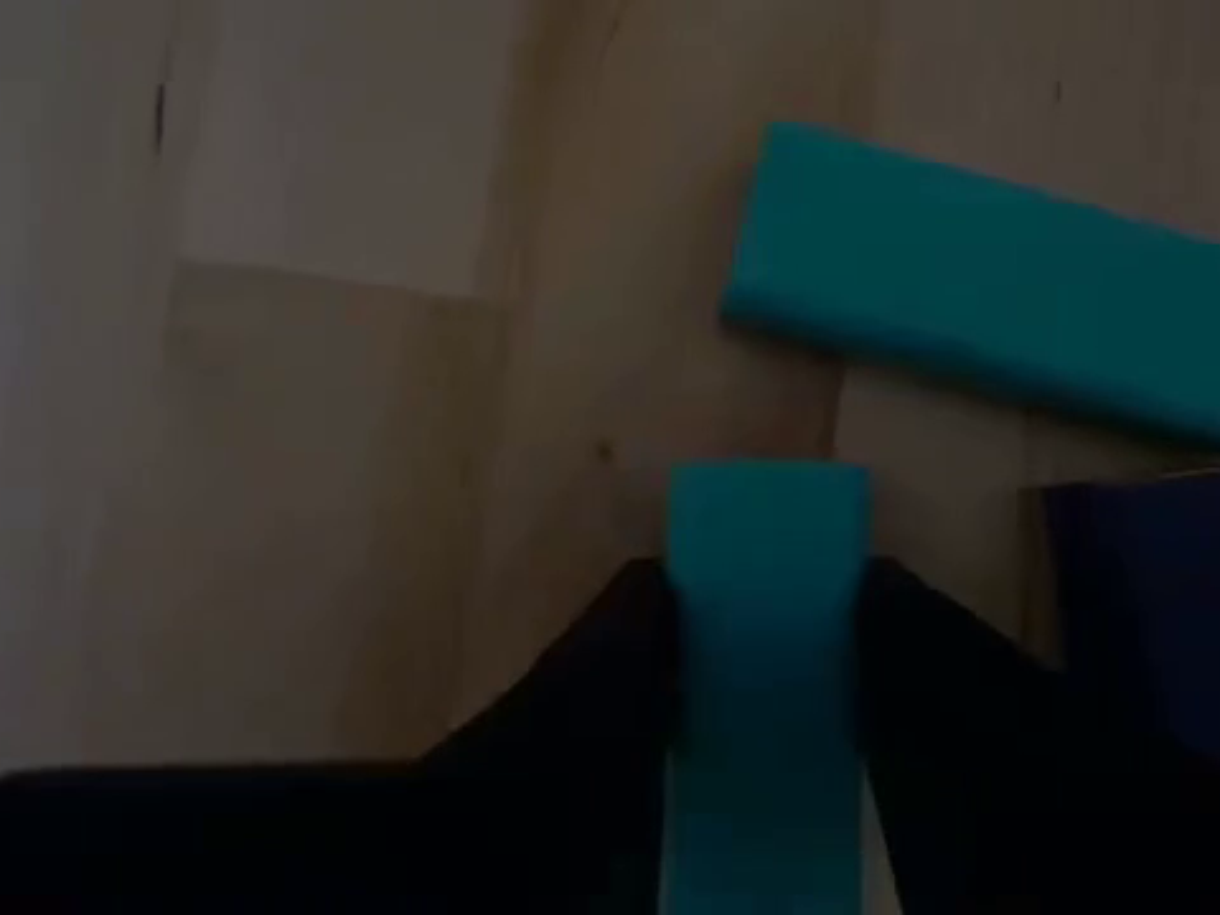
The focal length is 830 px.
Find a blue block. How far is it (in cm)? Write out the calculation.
Pixel: (921, 265)
Endpoints: (1014, 394), (1068, 200)
Span in pixels = √((1068 - 1014)² + (394 - 200)²) = 201 px
Physical span ≈ 2.3 cm
Distance = focal length · physical span / span in pixels = 830 · 2.3 / 201 = 9.5 cm
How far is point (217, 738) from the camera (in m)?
0.104
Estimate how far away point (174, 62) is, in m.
0.105
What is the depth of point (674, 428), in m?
0.106
